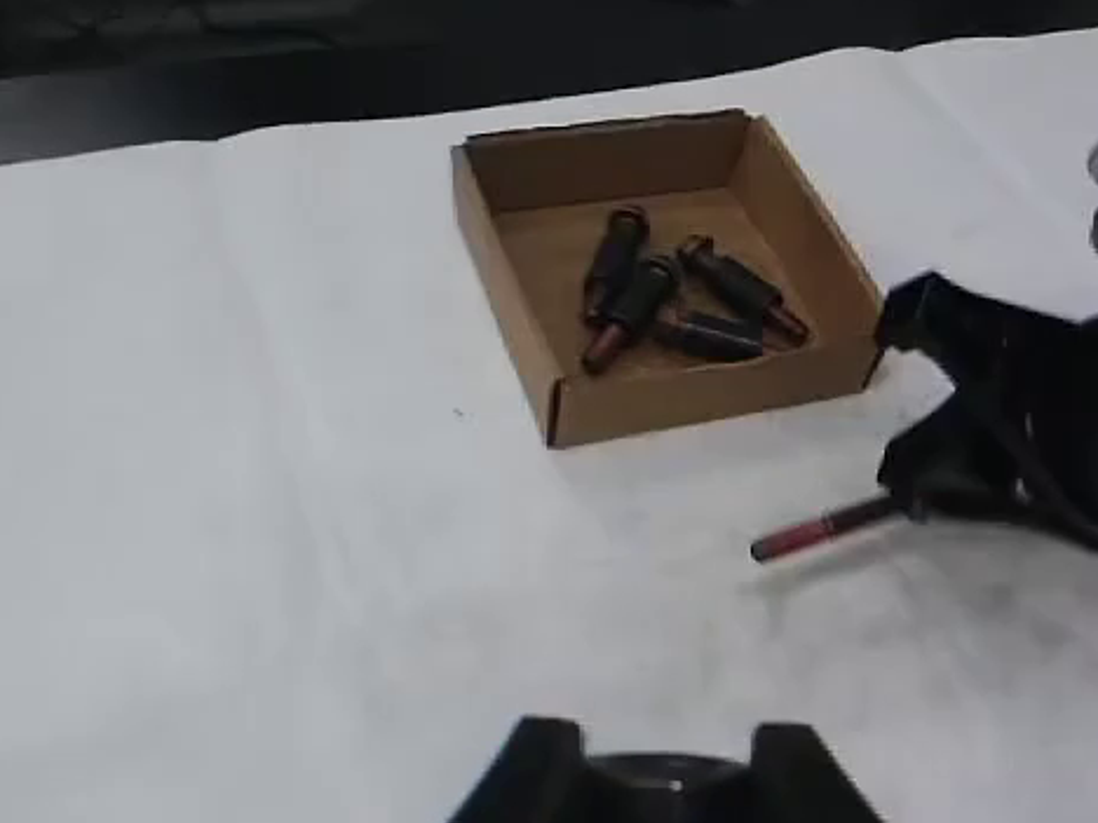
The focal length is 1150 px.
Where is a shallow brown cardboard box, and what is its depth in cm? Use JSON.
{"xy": [714, 174], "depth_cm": 58.3}
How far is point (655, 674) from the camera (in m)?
0.410
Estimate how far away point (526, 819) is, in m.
0.093
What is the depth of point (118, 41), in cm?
178.9
